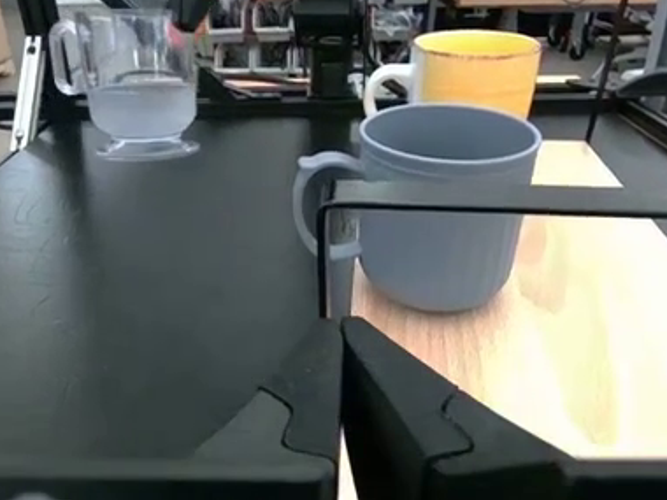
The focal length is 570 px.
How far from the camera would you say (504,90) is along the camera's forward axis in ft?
1.249

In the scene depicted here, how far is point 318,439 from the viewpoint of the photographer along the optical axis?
0.062 m

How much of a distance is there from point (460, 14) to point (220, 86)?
200.3 cm

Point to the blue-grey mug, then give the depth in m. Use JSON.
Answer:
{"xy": [441, 258], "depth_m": 0.279}

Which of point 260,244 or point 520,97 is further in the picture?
point 260,244

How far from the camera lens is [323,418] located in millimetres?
66

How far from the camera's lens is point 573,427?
0.247 meters

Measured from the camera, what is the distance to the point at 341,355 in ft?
0.281

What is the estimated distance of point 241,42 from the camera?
2.285 metres

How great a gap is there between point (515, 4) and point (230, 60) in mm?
1151

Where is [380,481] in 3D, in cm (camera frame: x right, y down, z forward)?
(0.6, 3.1, 7.6)

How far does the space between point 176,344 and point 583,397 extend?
0.225 meters

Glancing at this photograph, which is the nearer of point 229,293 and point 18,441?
point 18,441

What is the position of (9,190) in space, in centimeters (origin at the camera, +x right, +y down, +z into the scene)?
(-32.3, -5.9, 53.5)

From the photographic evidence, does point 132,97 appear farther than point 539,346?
Yes

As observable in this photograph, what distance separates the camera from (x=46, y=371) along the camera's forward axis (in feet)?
1.057

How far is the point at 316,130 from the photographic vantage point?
687 mm

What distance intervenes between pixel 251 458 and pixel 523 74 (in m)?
0.378
